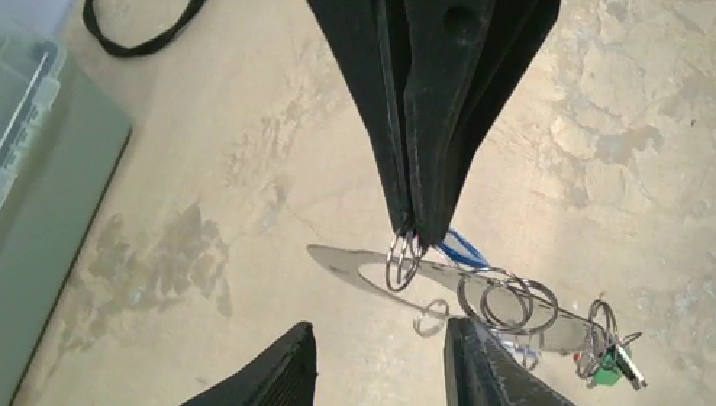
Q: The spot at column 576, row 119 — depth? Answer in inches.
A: Depth: 18 in.
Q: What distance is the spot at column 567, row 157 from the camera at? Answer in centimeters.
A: It's about 46 cm away.
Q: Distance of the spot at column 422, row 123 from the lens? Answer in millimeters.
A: Depth: 145 mm.
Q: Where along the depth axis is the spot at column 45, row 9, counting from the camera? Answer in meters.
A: It's 0.77 m away.
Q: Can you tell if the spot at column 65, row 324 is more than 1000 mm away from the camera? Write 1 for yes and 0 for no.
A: 0
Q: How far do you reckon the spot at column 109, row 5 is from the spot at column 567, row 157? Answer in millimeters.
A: They're about 552 mm apart.
